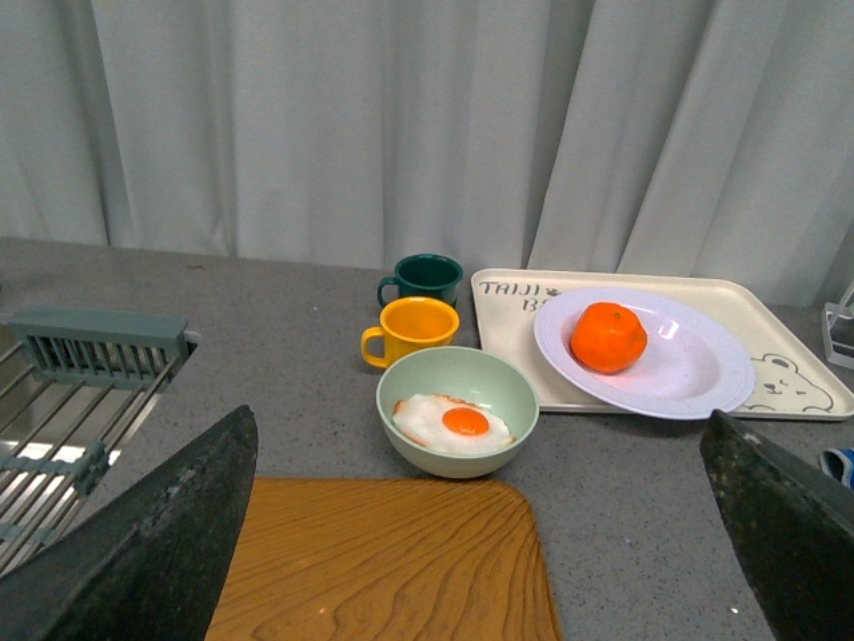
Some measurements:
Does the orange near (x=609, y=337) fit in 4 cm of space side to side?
no
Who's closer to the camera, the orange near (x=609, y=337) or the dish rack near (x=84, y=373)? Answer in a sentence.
Looking at the orange near (x=609, y=337) and the dish rack near (x=84, y=373), the camera sits closer to the orange.
